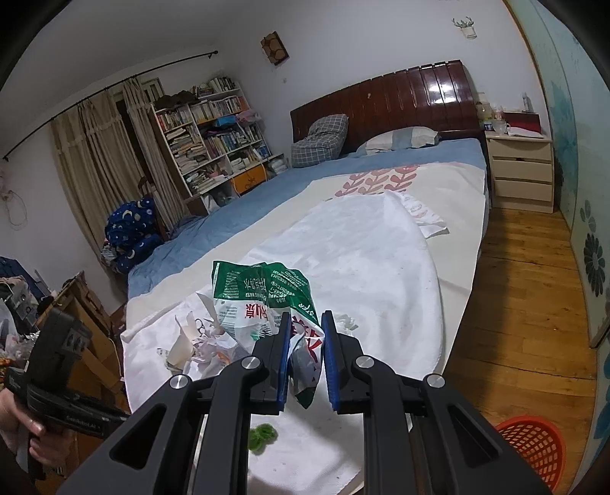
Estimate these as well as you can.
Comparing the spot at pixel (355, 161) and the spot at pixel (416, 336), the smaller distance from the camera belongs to the spot at pixel (416, 336).
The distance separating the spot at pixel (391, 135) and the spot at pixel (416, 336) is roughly 1.65 m.
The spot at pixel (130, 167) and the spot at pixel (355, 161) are 2.09 m apart.
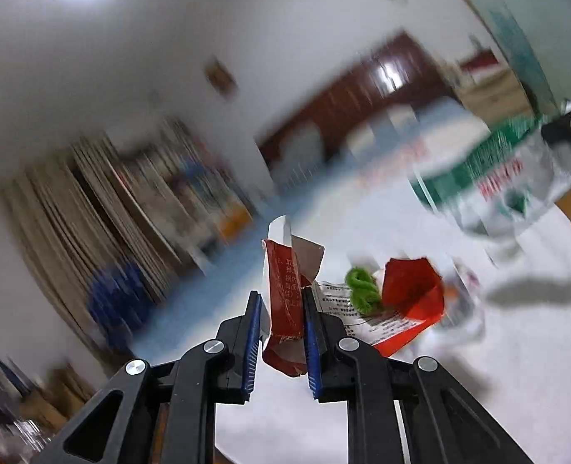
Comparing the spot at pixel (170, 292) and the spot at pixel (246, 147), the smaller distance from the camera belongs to the spot at pixel (170, 292).
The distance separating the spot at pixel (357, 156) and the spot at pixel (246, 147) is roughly 1.41 m.
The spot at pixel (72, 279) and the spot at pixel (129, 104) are 2.05 m apart.
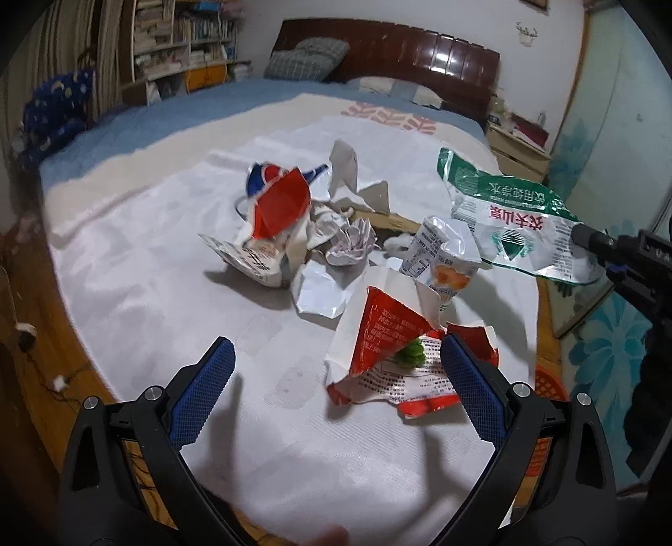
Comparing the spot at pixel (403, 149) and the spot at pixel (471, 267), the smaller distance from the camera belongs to the spot at pixel (471, 267).
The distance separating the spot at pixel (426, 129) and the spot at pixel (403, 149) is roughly 0.31 m.
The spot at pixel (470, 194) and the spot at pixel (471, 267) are 0.07 m apart.
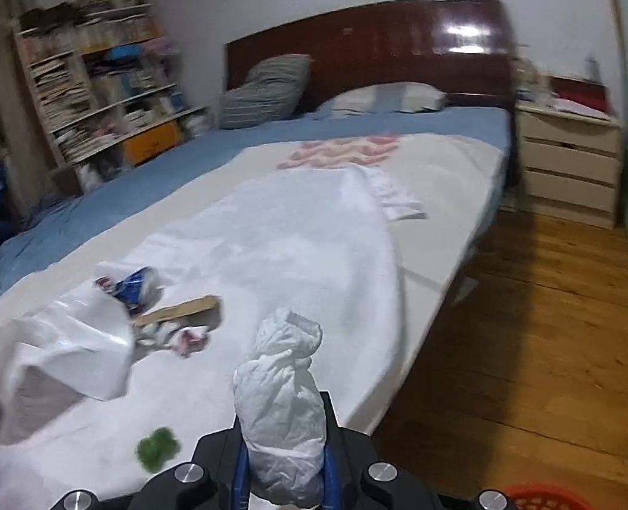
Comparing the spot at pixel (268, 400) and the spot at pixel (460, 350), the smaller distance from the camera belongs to the spot at pixel (268, 400).
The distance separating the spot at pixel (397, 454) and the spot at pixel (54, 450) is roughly 0.69 m.
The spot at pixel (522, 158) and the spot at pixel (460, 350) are 1.04 m apart.
